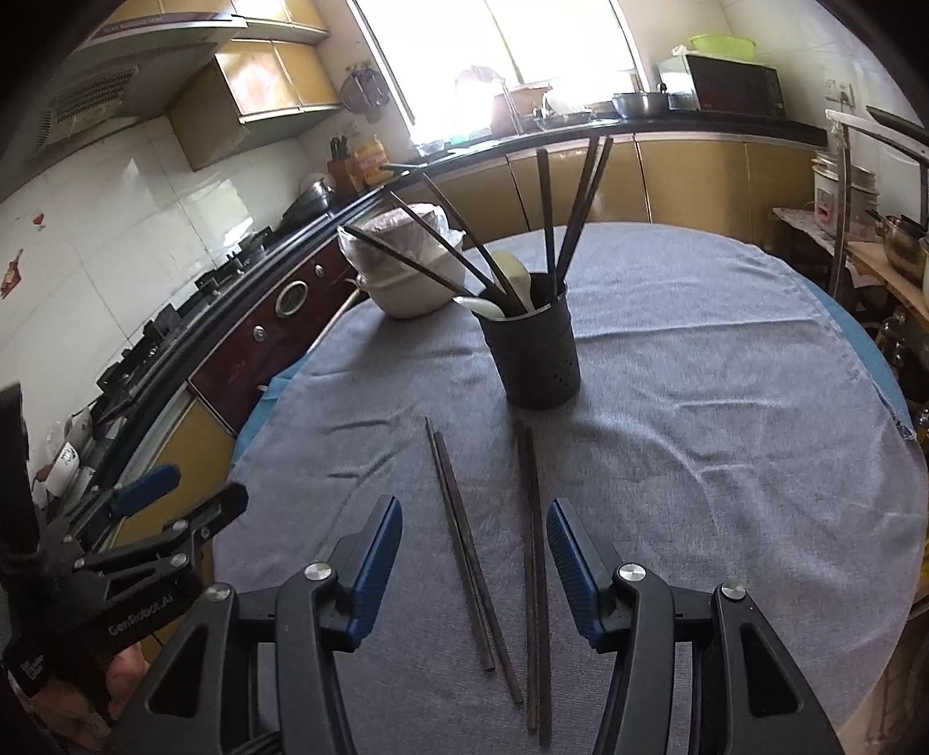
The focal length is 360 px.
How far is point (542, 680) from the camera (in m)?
0.164
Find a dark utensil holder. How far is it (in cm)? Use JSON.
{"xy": [533, 349], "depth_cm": 26.9}
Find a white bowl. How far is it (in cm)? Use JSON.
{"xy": [407, 294], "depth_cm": 48.2}
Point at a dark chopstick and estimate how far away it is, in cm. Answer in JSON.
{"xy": [472, 601], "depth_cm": 21.5}
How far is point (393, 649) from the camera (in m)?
0.205
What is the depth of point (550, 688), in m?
0.159
